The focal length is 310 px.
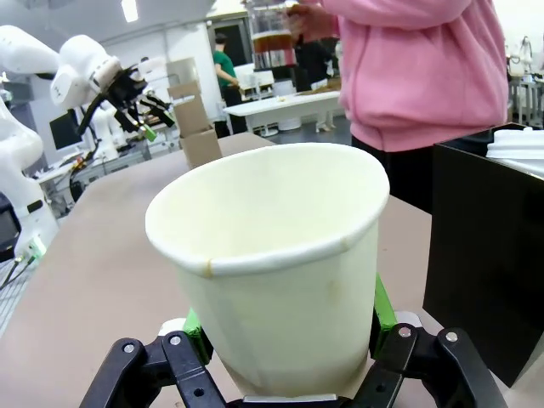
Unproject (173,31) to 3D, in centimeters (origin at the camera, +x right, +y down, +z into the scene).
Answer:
(-205.7, -374.2, 550.1)

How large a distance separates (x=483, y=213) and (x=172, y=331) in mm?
169

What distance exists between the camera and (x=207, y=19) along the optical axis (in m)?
5.557

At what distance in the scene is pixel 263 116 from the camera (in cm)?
177.1

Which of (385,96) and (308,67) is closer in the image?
(385,96)

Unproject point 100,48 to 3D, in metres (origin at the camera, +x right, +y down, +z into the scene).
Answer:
(-0.395, -0.373, 0.566)

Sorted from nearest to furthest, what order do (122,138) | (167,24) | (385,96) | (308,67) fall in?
1. (385,96)
2. (122,138)
3. (308,67)
4. (167,24)

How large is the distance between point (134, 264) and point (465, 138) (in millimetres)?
406

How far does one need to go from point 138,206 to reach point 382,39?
0.565 metres

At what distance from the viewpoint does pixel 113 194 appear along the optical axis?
74.7cm

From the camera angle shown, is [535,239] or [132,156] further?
[132,156]

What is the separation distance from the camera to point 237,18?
223.14 inches

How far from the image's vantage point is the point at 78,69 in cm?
55.7

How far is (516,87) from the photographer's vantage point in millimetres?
3116

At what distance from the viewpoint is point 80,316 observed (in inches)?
11.98

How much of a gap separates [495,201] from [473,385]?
0.113m

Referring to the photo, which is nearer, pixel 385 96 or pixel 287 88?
pixel 385 96

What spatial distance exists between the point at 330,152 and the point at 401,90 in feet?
1.360

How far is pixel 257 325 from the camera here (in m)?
0.077

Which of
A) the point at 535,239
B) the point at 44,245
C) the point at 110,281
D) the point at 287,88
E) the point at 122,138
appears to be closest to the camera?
the point at 535,239

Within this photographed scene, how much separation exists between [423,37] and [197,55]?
647.8cm

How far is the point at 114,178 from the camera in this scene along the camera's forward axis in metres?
0.925

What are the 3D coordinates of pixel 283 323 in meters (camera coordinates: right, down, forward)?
(0.003, 0.029, 0.076)
